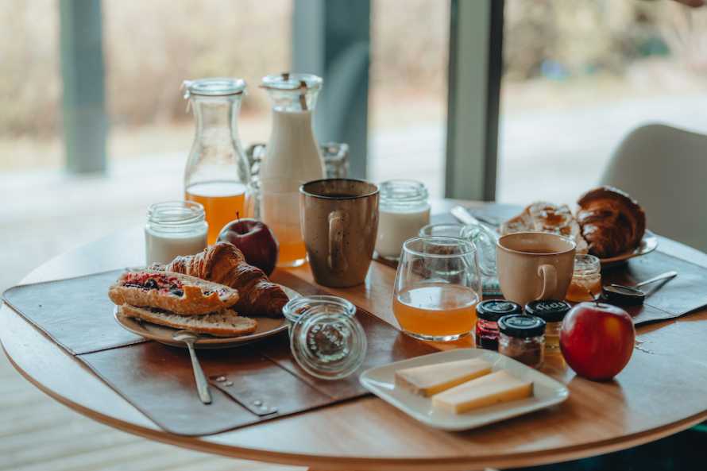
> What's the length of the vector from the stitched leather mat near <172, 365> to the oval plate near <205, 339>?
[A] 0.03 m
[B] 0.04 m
[B]
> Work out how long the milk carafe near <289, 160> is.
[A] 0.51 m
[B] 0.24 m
[B]
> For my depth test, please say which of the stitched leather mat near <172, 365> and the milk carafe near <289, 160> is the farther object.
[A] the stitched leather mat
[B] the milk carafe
[B]
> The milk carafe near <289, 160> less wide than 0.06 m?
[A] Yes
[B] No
[B]
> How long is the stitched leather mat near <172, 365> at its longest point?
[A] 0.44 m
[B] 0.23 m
[A]
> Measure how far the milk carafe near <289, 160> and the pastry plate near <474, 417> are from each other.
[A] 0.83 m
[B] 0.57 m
[B]
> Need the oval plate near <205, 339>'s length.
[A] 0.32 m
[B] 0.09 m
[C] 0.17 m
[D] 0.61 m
[C]
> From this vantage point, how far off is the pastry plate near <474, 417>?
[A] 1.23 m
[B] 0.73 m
[A]
